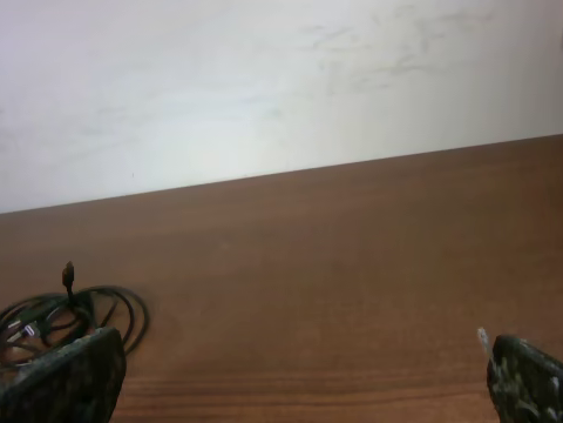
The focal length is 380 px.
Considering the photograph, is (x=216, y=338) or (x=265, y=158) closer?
(x=216, y=338)

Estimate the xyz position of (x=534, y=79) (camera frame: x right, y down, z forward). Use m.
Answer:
(0.372, -0.194, 0.528)

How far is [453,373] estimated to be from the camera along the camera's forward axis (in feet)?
0.855

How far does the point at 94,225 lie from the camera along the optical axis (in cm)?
61.1

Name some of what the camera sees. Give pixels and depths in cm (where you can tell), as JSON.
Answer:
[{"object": "cables", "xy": [43, 323]}, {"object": "pale wall", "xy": [289, 81], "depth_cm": 56.8}]

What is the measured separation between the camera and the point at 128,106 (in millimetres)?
612

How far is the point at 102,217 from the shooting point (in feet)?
2.055

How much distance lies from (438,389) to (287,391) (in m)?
0.106

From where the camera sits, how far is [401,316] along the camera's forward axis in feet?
1.036

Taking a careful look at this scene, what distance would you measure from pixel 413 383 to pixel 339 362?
0.186 feet

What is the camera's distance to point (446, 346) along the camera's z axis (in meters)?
0.282

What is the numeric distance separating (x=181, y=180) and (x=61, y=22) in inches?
10.97

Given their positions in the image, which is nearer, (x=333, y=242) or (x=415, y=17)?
(x=333, y=242)

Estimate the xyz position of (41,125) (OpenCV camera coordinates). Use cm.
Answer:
(-38.7, -14.0, 64.2)

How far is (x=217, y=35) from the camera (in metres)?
0.548

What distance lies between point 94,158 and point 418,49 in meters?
0.544

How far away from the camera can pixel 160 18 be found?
54.6 cm

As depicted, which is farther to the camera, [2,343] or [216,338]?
[2,343]
